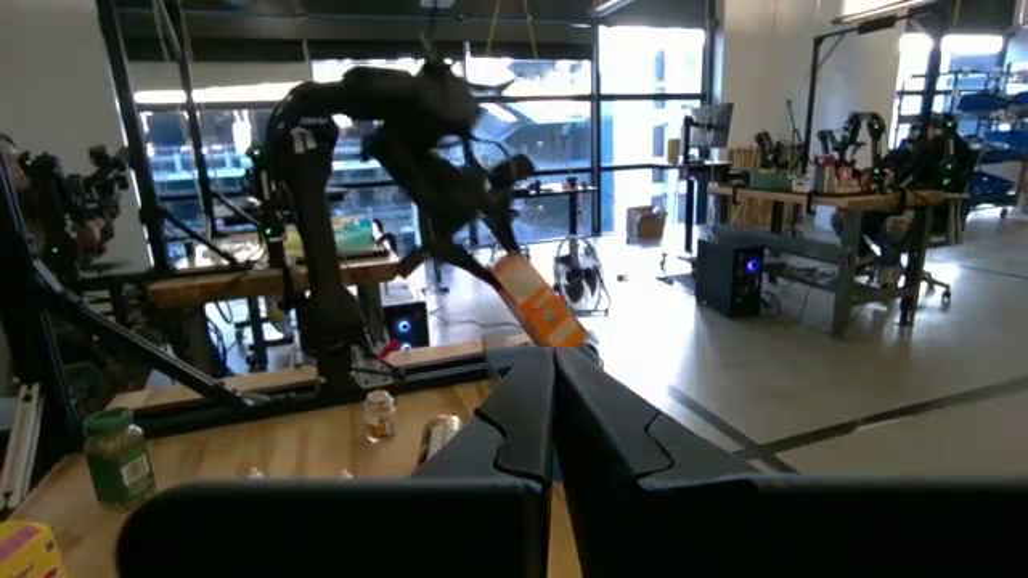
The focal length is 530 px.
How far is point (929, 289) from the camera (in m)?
3.826
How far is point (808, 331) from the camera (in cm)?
323.9
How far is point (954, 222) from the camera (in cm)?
344.6
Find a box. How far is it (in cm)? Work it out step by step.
Pixel: (554, 329)
Endpoints: (518, 319), (553, 293)
Apparent size = sqrt((553 - 518)^2 + (319 - 293)^2) = 44 px
Actual size: about 4.7 cm
Distance = focal length * actual size / apparent size = 530 * 4.7 / 44 = 56.6 cm
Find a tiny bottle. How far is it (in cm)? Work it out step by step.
Pixel: (379, 403)
Endpoints: (380, 390), (380, 440)
Apparent size = 440 - 390 = 50 px
Actual size: about 6.7 cm
Distance = focal length * actual size / apparent size = 530 * 6.7 / 50 = 71.0 cm
